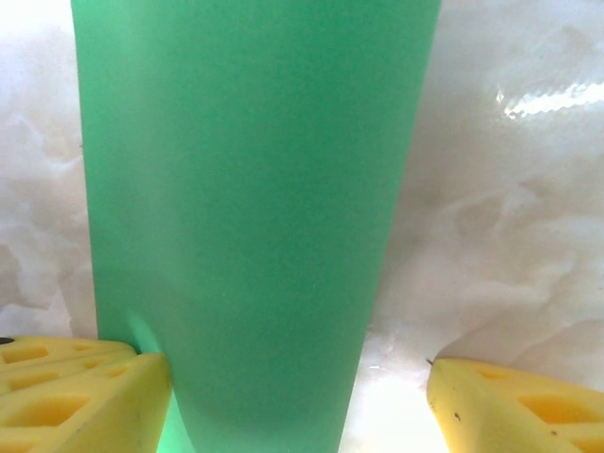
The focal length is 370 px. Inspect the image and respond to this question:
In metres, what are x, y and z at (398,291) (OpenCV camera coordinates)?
(0.022, 0.014, 0.087)

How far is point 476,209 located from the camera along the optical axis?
7.6cm

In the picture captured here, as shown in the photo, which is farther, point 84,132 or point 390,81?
point 84,132

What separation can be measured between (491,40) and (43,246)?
0.127 metres

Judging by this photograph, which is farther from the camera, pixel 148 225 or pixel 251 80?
pixel 148 225

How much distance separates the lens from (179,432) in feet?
0.350

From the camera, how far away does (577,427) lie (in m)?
0.058

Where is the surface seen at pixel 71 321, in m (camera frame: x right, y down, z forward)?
(-0.076, 0.030, 0.120)

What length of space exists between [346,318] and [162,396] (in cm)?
4.8

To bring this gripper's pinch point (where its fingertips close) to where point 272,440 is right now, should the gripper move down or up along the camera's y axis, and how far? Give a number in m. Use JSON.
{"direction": "down", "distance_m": 0.022}

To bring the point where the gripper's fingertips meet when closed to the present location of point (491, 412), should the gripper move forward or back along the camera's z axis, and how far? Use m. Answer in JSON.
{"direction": "back", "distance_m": 0.026}

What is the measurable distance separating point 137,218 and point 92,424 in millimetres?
46

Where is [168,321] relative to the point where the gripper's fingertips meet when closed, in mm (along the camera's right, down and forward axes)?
(-36, -12, 3)

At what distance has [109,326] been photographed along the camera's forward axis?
0.111 metres

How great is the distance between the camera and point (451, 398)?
84 millimetres

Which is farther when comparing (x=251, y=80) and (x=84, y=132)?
(x=84, y=132)

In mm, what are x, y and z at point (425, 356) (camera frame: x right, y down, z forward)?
(30, 31, 90)

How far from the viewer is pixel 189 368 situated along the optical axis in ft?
0.328

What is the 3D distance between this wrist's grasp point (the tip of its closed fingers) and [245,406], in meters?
0.020

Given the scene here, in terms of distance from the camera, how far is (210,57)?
6.9 cm

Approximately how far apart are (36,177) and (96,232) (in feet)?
0.079

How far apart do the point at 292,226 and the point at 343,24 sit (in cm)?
3.8

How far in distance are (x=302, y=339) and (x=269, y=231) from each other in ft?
0.090

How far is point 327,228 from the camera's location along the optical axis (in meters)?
0.076

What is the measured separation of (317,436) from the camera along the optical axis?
102mm
